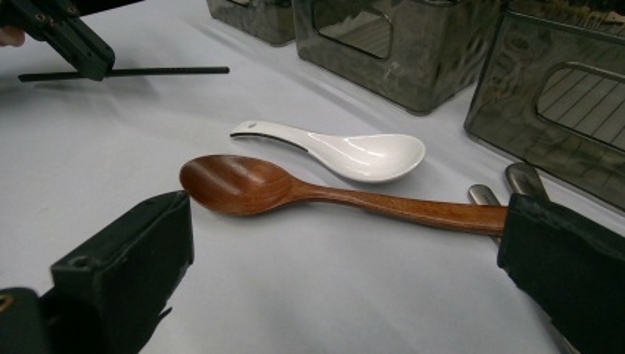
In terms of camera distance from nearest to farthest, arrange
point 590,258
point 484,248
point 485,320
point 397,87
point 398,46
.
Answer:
point 590,258 → point 485,320 → point 484,248 → point 398,46 → point 397,87

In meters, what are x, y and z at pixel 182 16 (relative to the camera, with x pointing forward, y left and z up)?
(0.423, 0.173, 0.213)

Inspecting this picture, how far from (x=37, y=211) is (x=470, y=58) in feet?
0.99

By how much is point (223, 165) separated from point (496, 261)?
0.15 m

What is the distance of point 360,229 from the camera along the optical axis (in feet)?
0.55

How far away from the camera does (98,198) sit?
7.89 inches

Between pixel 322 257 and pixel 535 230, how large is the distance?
10.2 cm

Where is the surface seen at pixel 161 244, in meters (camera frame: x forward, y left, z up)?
(0.070, 0.033, -0.015)

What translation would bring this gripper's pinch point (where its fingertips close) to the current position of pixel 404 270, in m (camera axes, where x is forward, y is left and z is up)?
(0.038, -0.034, -0.037)

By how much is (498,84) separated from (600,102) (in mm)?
105

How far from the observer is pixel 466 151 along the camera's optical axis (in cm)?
20.2

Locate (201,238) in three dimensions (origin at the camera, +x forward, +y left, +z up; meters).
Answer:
(0.172, 0.060, -0.033)

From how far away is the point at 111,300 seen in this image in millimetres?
55

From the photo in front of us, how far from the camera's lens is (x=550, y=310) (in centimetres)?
6.9

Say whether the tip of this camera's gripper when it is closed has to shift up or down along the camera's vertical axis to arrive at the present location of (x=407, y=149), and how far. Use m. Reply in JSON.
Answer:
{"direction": "up", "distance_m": 0.022}

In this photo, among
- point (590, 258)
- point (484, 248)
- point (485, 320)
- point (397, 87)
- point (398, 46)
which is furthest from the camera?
point (397, 87)

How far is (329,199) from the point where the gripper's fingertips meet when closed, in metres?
0.06

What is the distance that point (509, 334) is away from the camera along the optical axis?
127 mm

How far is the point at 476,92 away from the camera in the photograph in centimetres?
18.9

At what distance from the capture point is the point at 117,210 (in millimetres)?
192

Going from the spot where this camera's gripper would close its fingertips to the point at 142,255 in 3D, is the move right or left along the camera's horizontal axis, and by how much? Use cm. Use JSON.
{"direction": "left", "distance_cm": 4.2}

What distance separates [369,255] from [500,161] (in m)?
0.10

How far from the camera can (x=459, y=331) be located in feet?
0.43

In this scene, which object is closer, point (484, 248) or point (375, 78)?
point (484, 248)

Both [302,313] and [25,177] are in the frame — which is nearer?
[302,313]

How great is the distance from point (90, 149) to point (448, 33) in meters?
0.26

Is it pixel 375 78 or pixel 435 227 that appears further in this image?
pixel 375 78
